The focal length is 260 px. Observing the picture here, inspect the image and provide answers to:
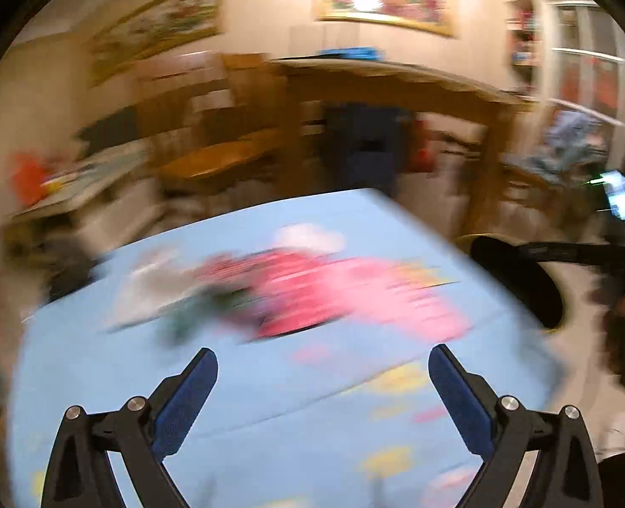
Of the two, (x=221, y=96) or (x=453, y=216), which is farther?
(x=453, y=216)

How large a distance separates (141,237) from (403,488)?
156.0 centimetres

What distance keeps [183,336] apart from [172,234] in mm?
206

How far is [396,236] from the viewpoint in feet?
1.141

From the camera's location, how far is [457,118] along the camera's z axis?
68.6cm

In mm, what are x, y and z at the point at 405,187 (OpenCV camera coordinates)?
(667, -493, 1760)

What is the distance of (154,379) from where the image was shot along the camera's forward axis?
0.572 ft

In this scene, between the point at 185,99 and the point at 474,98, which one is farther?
the point at 185,99

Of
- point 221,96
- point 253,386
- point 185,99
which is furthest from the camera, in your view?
point 221,96

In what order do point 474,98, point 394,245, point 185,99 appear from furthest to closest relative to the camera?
point 185,99 > point 474,98 > point 394,245

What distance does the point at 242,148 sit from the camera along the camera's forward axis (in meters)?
0.939

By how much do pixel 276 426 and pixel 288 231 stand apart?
24.8cm

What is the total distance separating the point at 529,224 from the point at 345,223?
72.49 inches

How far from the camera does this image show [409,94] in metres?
0.668

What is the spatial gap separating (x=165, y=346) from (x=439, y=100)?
3.031 ft

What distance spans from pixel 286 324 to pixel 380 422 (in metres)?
0.116

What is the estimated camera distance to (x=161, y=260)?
9.62 inches

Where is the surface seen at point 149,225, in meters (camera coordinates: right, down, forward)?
(-0.964, -0.185, 1.311)

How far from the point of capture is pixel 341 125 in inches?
53.32

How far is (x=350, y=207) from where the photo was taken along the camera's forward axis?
1.343 feet

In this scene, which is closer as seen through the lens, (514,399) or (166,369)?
(514,399)

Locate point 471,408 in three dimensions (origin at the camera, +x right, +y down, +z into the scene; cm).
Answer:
(5.2, 4.9, 6.1)

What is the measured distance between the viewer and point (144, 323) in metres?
0.223
